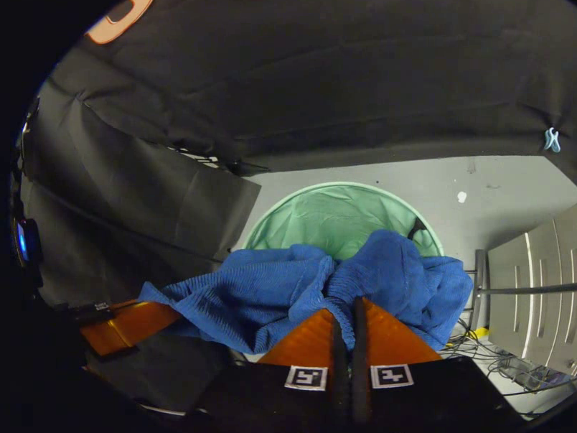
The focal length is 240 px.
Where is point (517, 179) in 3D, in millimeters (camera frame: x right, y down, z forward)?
(1019, -186, 638)

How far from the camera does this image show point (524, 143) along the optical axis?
591mm

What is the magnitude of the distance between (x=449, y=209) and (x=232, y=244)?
991 millimetres

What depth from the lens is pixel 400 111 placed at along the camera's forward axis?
0.623m

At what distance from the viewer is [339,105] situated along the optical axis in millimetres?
640

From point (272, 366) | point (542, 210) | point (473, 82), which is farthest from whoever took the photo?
point (542, 210)

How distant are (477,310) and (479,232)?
14.64 inches

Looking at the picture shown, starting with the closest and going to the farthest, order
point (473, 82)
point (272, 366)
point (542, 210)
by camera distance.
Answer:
point (272, 366), point (473, 82), point (542, 210)

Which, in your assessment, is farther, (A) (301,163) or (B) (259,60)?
(A) (301,163)

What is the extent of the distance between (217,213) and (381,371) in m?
0.990

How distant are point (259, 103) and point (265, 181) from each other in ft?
1.783

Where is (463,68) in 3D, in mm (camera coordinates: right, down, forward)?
(458, -485, 372)

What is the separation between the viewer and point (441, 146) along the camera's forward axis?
2.542ft

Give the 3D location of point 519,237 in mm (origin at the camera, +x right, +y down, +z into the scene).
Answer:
(593, 74, 373)

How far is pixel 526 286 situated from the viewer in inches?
11.78

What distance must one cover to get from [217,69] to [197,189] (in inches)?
21.22

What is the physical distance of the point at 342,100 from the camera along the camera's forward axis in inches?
24.22

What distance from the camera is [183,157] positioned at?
818 mm

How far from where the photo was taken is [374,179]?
980 mm

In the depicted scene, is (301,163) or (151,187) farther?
(301,163)

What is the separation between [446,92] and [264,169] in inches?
33.00

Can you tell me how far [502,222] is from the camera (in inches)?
25.51

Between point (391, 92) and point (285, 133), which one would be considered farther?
point (285, 133)
